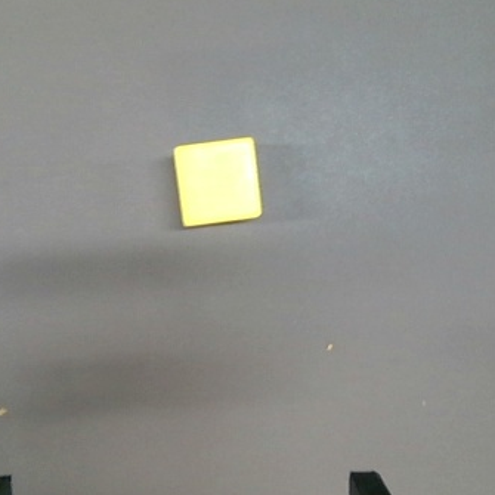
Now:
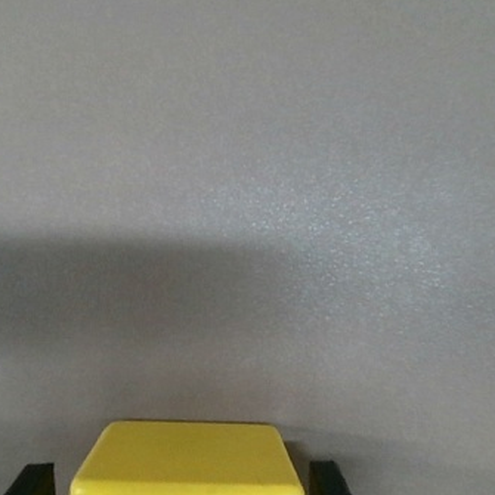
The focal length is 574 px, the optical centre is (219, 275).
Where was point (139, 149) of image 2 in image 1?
[182, 36]
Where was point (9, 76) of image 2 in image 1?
[124, 13]
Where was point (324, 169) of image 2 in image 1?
[258, 31]
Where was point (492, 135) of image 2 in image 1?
[326, 5]
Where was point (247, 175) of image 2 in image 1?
[227, 39]
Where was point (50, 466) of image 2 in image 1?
on the gripper
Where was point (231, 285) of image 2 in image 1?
[227, 86]
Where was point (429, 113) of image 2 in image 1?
[298, 0]
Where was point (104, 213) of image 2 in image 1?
[171, 64]
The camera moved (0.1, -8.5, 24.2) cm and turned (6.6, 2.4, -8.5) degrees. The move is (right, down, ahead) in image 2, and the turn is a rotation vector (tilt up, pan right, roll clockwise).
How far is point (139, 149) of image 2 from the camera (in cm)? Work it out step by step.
Match in image 1: (182, 36)
Lens distortion: small
With the camera's turn undone = (182, 36) rotated by (-6.6, -2.4, 8.5) degrees = (189, 105)
Disparity in x = 189 - 139 = 50 px
Pixels from centre = 189 - 219 = -30 px
Depth = (focal length × move right - pixels from centre × move ahead) / disparity = (574 × 0.1 - (-30) × 24.2) / 50 = (57.4 - (-726)) / 50 = 783.4 / 50 = 15.7 cm
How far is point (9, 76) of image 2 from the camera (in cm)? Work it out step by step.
Match in image 1: (124, 13)
Lens distortion: small
With the camera's turn undone = (124, 13) rotated by (-6.6, -2.4, 8.5) degrees = (138, 75)
Disparity in x = 138 - 9 = 129 px
Pixels from centre = 138 - 219 = -81 px
Depth = (focal length × move right - pixels from centre × move ahead) / disparity = (574 × 0.1 - (-81) × 24.2) / 129 = (57.4 - (-1960.2)) / 129 = 2017.6 / 129 = 15.6 cm
